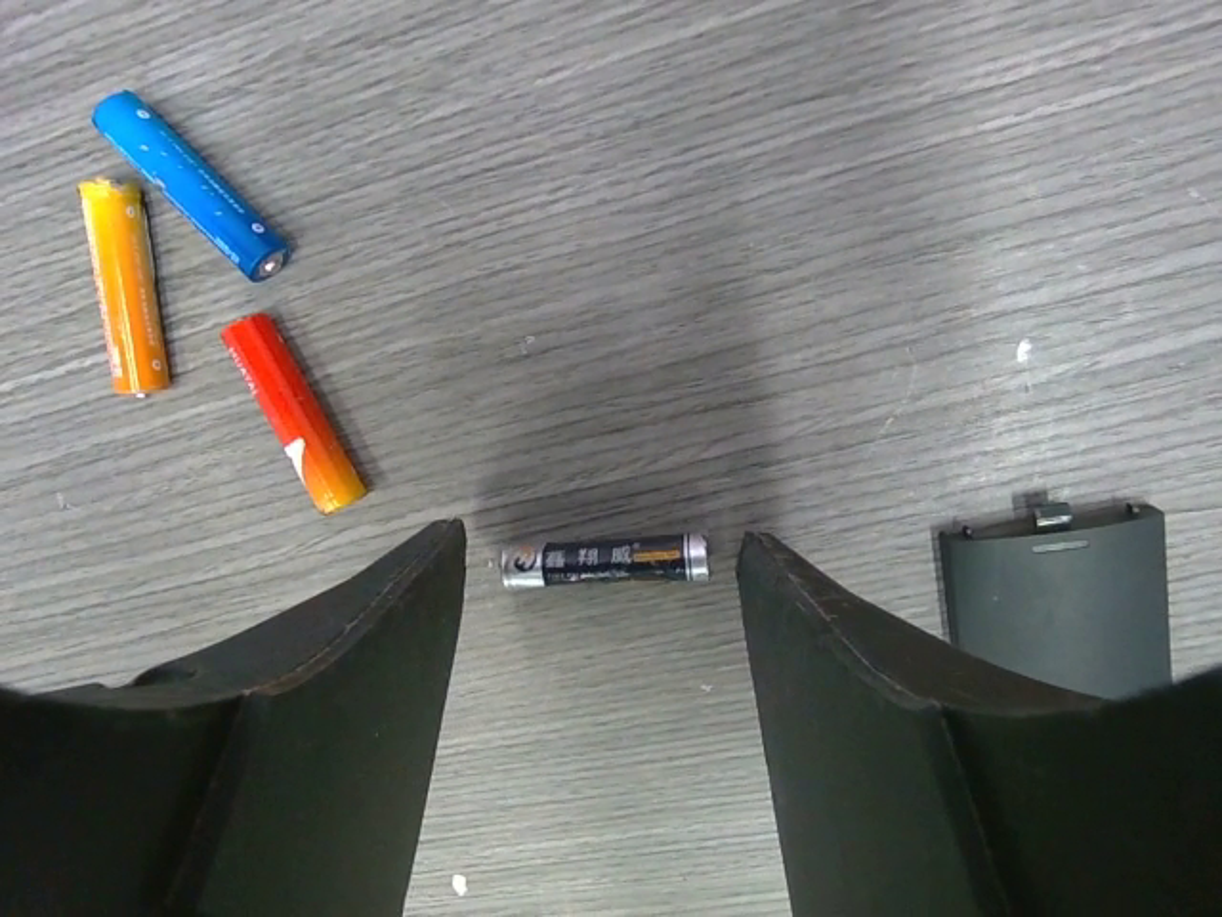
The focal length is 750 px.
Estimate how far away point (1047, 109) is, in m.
0.127
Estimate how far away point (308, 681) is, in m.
0.077
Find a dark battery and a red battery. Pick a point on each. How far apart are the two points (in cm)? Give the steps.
Dark battery: at (676, 558), depth ~ 14.7 cm
Red battery: at (264, 362), depth ~ 14.9 cm
Gap in the image plane ~ 9.1 cm
Depth gap = 14.9 - 14.7 = 0.2 cm
Total distance = sqrt(gap in the image plane**2 + depth gap**2) = sqrt(9.1**2 + 0.2**2) = 9.1 cm
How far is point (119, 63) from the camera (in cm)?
14.8
